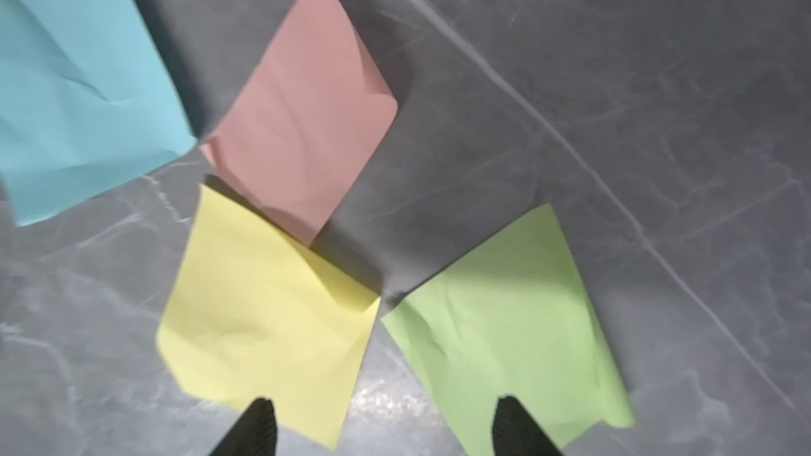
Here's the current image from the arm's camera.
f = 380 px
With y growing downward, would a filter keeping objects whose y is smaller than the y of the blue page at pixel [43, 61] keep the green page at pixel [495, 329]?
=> no
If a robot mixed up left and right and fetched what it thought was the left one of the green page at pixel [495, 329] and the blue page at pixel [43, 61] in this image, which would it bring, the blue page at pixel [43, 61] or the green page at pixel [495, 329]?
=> the green page
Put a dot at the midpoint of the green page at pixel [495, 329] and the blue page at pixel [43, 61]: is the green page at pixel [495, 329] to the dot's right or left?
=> right
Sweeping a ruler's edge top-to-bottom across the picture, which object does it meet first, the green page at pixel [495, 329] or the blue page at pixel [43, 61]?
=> the blue page
